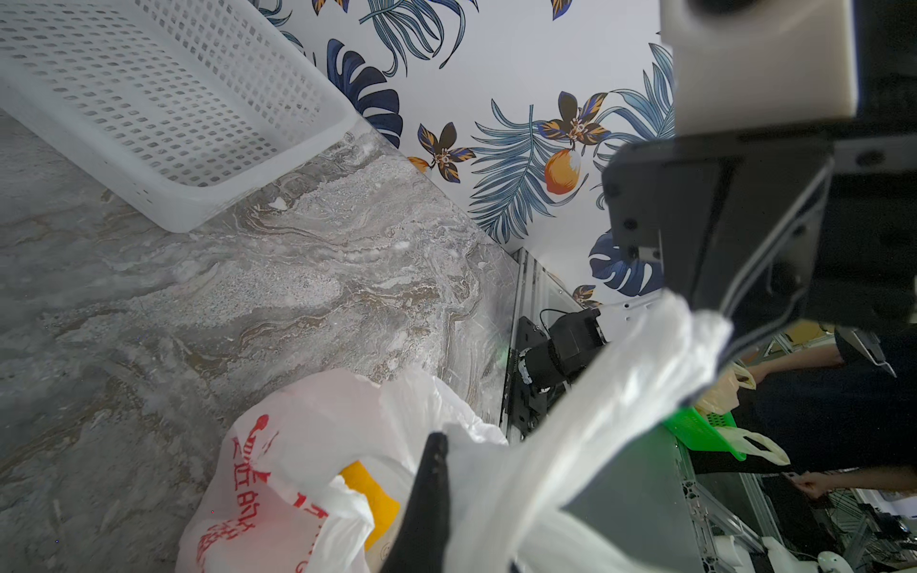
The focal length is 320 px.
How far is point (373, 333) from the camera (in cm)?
39.3
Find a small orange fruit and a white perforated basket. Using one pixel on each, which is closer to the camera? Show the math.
Small orange fruit: at (561, 170), depth ≈ 64.7 cm
White perforated basket: at (170, 92), depth ≈ 37.5 cm
Comparison: 37.5 < 64.7
Answer: white perforated basket
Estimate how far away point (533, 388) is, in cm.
51.3
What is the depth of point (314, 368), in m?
0.329
